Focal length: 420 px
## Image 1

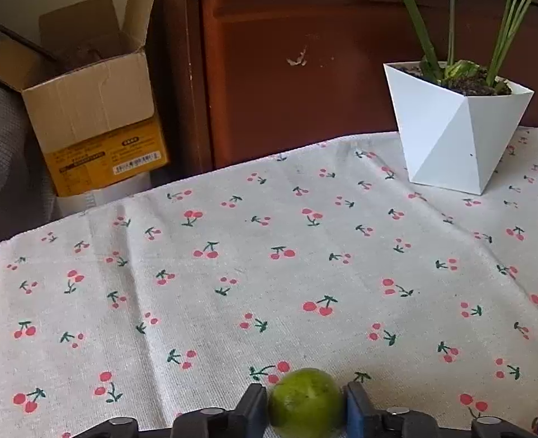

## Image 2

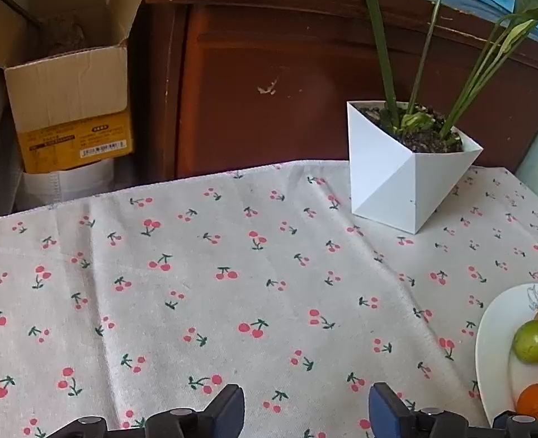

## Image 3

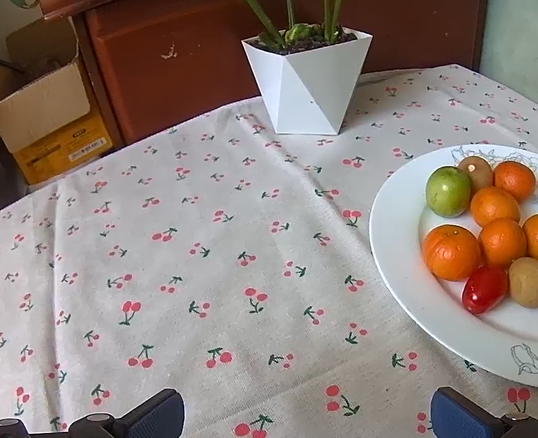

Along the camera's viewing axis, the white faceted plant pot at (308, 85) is 32.0 cm out.
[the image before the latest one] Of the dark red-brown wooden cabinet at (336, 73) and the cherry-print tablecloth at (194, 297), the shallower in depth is the cherry-print tablecloth.
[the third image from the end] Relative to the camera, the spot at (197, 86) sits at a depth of 28.2 cm.
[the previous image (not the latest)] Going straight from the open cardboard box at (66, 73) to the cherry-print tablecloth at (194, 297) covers 26.3 cm.
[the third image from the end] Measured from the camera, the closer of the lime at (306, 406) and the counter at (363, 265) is the lime.
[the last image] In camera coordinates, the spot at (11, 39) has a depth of 58.8 cm.
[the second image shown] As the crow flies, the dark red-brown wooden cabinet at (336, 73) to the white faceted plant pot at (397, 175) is 9.6 cm.
